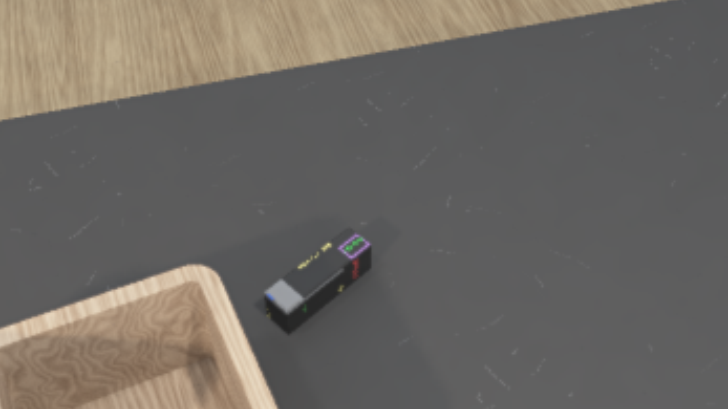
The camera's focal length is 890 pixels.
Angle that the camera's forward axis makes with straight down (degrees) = 41
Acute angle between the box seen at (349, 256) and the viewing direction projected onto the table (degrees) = 43
